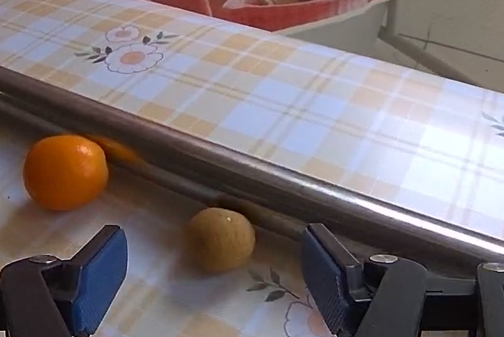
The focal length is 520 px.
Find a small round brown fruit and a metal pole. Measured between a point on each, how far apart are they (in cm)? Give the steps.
Small round brown fruit: at (220, 240), depth ≈ 19.7 cm
Metal pole: at (382, 222), depth ≈ 18.5 cm
Gap across the image ≈ 6.1 cm
Depth gap = 19.7 - 18.5 = 1.2 cm
Total distance = sqrt(gap across the image^2 + depth gap^2) = sqrt(6.1^2 + 1.2^2) = 6.2 cm
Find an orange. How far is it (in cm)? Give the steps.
Location: (66, 168)
Opposite edges: (65, 135), (65, 210)
Apparent size = 210 - 135 = 75 px
Real size ≈ 3.4 cm
Distance from the camera = focal length * real size / apparent size = 520 * 3.4 / 75 = 23.6 cm
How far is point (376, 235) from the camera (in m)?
0.186
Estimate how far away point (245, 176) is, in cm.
21.2
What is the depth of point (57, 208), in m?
0.231
